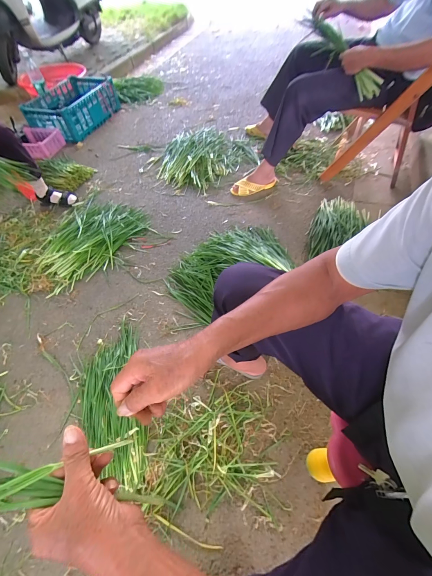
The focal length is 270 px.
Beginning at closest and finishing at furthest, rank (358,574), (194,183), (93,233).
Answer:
(358,574)
(93,233)
(194,183)

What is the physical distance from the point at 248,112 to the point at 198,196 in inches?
36.37

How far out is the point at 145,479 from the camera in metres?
0.69

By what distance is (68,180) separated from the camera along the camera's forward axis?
4.825 feet

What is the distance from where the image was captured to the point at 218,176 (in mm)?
1415

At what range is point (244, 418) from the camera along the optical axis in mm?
762

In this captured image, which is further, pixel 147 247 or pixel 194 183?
pixel 194 183

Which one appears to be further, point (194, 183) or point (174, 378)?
point (194, 183)

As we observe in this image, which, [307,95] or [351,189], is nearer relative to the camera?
[307,95]

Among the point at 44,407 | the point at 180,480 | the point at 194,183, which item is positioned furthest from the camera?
the point at 194,183

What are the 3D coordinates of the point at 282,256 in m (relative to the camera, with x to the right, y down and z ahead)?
(0.260, -0.122, 1.034)

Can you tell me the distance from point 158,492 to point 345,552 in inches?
20.13

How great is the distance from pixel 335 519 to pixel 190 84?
8.945 ft

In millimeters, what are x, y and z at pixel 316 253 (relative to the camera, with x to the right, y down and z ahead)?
(404, -140, 1075)

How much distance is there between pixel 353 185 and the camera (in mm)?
1309

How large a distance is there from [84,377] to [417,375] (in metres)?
0.89

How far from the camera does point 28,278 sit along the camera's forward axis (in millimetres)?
1137

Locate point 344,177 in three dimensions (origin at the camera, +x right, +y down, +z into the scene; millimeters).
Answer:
(646, -555, 1335)

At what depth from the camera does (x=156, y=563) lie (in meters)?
0.23

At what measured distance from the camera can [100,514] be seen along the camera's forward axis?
0.24m

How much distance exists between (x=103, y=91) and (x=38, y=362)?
1.95 m

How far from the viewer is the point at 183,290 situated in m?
1.03

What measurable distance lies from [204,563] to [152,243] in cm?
105.5
